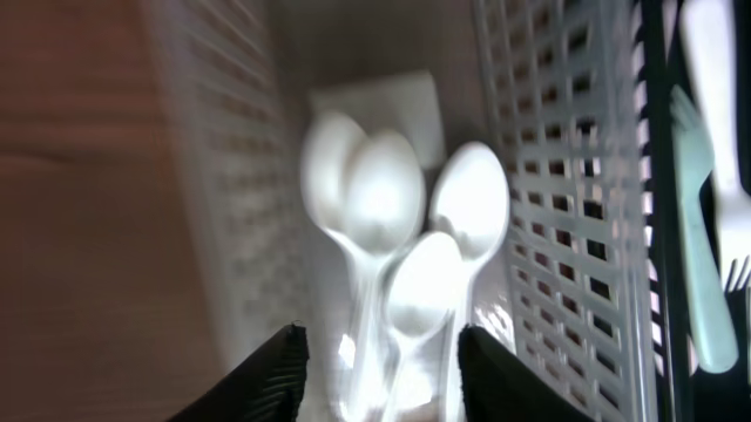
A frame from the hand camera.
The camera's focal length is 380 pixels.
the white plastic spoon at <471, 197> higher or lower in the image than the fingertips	Higher
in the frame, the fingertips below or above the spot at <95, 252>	Below
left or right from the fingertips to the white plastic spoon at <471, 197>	Right
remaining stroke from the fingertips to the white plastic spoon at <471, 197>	0.10 meters
